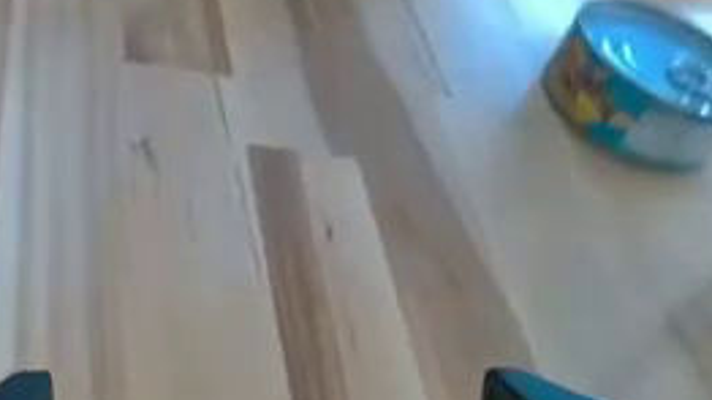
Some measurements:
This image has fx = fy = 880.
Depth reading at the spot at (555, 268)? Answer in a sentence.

The range from the camera to the spot at (555, 268) is 34.1 centimeters.

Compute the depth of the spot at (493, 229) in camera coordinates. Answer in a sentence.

The distance from the camera to the spot at (493, 229) is 34.4 centimeters.

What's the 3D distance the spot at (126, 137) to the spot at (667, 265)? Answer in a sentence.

The actual distance between the spot at (126, 137) and the spot at (667, 265) is close to 21.4 centimeters.

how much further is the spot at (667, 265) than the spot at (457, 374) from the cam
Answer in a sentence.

The spot at (667, 265) sits deeper in the scene than the spot at (457, 374), by 8.4 centimeters.

